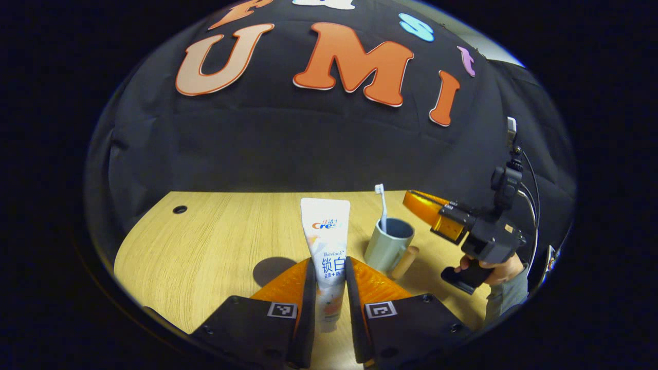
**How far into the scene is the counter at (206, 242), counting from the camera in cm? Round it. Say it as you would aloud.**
thirty-one centimetres

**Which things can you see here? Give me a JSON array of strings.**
["toothpaste tube", "toothbrush", "cup", "wooden table", "grippers", "hand", "black cloth backdrop", "colourful letters"]

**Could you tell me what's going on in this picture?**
A gripper with orange fingers holds a white tube above a wooden table, while a hand at the right holds a second gripper near a cup with a toothbrush in it.

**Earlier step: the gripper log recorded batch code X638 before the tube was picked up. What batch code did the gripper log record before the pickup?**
Batch code X638

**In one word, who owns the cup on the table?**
Unknown

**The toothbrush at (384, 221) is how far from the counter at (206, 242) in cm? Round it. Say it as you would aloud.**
forty-four centimetres

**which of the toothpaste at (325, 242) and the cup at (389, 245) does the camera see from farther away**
the cup

